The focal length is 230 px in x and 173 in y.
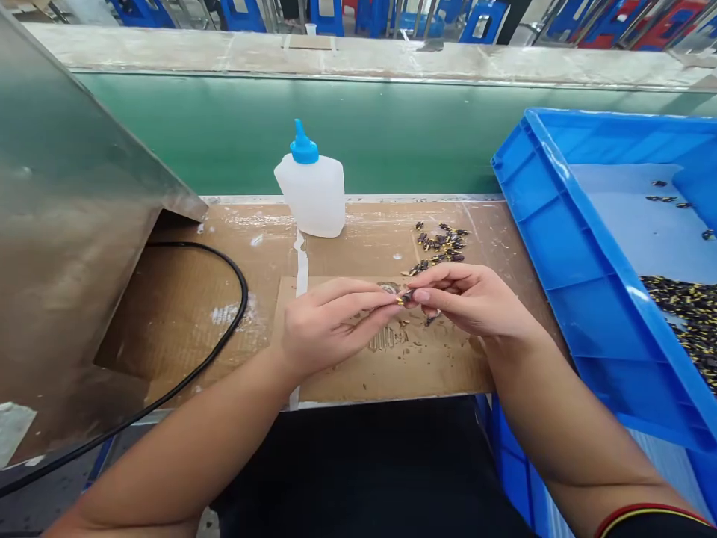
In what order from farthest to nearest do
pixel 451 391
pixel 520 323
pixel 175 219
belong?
1. pixel 175 219
2. pixel 451 391
3. pixel 520 323

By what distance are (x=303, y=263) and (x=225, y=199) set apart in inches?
9.04

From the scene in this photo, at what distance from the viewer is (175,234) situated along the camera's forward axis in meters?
0.388

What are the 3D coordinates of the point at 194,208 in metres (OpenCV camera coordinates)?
(-0.264, -0.130, 0.386)

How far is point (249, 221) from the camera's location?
0.406 metres

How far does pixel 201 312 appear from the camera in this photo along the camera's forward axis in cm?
33.0

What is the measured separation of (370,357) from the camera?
0.298m

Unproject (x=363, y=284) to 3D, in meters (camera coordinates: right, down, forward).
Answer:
(0.005, 0.020, 0.224)

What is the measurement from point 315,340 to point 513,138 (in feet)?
1.785

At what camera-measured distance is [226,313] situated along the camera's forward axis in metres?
0.328

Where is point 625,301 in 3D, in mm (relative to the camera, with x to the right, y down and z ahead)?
(290, 46, 243)

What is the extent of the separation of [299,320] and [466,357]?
0.800ft

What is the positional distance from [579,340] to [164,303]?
1.890ft

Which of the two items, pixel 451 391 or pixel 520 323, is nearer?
pixel 520 323

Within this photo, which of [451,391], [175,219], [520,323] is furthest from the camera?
[175,219]

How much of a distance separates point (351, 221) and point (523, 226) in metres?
0.298

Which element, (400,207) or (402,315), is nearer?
(402,315)

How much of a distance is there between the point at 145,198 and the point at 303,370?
0.321 m

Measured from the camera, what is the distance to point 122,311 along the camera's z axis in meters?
0.334

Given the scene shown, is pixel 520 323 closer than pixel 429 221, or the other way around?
pixel 520 323

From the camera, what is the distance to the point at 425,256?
38.0 centimetres

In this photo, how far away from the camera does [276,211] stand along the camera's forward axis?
42.0cm

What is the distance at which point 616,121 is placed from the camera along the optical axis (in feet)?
1.306
